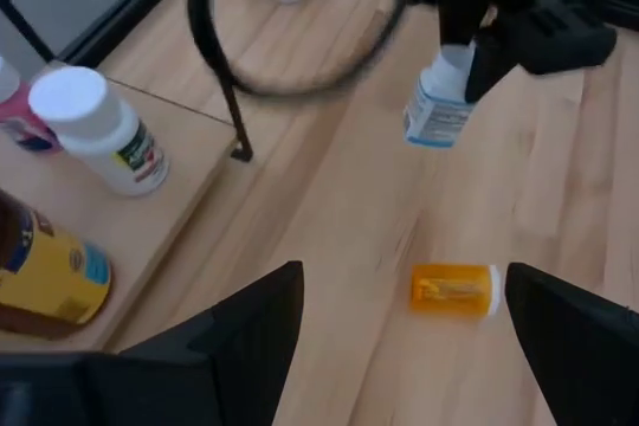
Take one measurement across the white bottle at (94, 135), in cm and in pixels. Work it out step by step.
Real span ≈ 4.9 cm
Opposite edges: (73, 156), (128, 104)
Span in the image = √((128 − 73)² + (156 − 104)²) = 76 px
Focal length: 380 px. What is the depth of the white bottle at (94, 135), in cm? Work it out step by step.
Distance = focal length × real span ÷ span in the image = 380 × 4.9 ÷ 76 = 24.5 cm
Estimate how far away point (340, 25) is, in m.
0.480
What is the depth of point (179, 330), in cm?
6.6
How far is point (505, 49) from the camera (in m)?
0.224
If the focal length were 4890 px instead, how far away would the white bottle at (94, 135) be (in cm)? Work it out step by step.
Distance = focal length × real span ÷ span in the image = 4890 × 4.9 ÷ 76 = 315.3 cm
